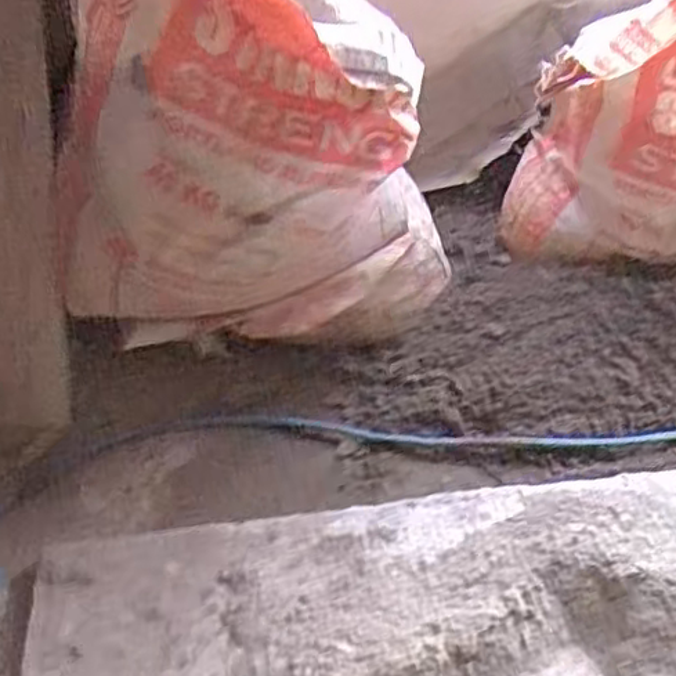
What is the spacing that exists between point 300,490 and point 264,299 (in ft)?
0.636

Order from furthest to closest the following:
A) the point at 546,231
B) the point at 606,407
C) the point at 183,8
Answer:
1. the point at 546,231
2. the point at 606,407
3. the point at 183,8

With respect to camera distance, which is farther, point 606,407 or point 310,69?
point 606,407

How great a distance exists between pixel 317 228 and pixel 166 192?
0.421 ft

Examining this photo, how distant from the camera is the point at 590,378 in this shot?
840 mm

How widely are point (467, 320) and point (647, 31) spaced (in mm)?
340

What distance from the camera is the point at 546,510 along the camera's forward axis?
74.3 cm

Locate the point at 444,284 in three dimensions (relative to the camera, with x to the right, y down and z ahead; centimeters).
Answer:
(12.0, -6.1, 93.1)

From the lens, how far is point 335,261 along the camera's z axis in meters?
0.788

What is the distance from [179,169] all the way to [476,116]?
50.1 centimetres

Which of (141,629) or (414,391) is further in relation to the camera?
(414,391)

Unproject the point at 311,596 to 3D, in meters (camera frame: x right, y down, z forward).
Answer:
(-0.022, 0.217, 0.716)

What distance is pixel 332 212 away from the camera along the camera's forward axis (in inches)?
28.01

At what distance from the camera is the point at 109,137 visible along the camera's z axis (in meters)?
0.690

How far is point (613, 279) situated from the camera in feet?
2.858

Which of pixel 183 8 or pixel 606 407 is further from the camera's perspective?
pixel 606 407

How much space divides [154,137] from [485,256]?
0.458 metres

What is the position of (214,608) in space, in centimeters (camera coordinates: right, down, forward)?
(-10.2, 22.4, 70.5)

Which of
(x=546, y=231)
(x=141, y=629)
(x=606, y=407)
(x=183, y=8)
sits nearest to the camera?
(x=183, y=8)

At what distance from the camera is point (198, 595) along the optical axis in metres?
0.711

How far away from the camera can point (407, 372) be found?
876mm

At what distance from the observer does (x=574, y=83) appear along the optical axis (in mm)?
854

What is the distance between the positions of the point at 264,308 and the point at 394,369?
16.6 centimetres
